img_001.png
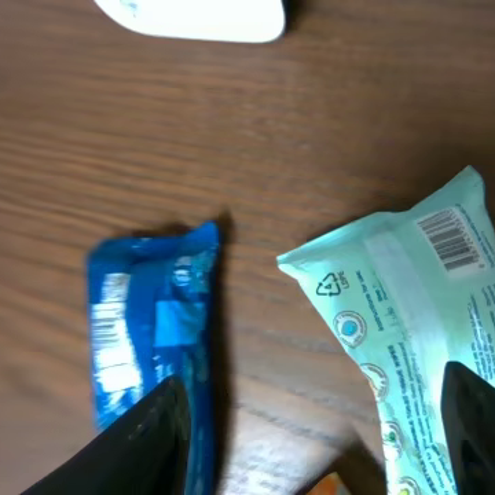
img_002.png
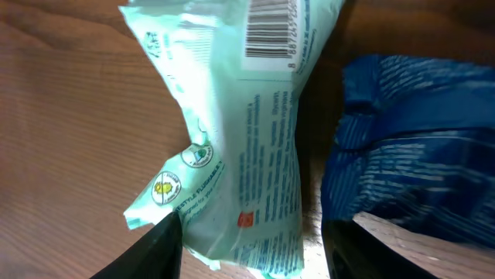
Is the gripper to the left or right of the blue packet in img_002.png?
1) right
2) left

2

